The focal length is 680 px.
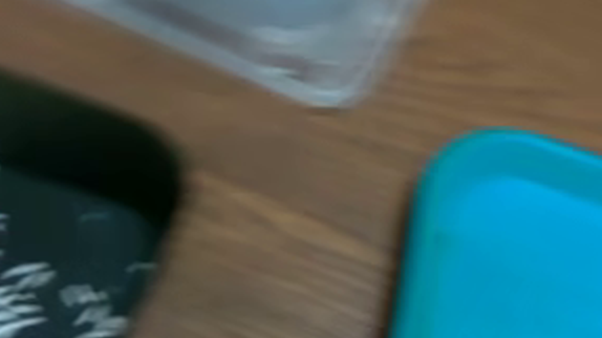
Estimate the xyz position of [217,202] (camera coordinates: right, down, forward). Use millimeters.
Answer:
(-29, 13, 262)

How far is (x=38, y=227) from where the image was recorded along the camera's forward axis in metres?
0.24

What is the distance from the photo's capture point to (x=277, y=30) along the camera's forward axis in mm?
287

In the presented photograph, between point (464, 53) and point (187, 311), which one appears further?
point (464, 53)

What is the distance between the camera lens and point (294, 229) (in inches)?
10.27

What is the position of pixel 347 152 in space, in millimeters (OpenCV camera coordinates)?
(20, -7, 286)

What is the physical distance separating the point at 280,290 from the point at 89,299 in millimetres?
61

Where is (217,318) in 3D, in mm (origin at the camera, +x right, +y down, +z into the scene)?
(-28, 51, 237)

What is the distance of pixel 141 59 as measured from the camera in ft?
0.96

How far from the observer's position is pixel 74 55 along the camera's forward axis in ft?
0.94

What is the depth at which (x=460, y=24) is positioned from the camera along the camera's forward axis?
34.6 centimetres

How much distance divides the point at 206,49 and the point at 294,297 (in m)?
0.11

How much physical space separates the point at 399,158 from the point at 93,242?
0.12m

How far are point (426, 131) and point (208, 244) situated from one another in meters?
0.11

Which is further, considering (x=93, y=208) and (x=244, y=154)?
(x=244, y=154)

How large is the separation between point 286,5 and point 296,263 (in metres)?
0.10

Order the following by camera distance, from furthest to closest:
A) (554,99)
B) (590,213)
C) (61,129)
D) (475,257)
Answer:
1. (554,99)
2. (590,213)
3. (475,257)
4. (61,129)

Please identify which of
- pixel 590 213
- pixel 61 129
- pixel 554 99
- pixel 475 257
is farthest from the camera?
pixel 554 99

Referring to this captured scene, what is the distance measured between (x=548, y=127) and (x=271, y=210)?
5.68 inches

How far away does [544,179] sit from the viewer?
290mm

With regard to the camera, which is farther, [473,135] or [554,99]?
[554,99]

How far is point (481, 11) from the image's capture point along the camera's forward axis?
1.163 feet

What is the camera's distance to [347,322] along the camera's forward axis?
243 millimetres
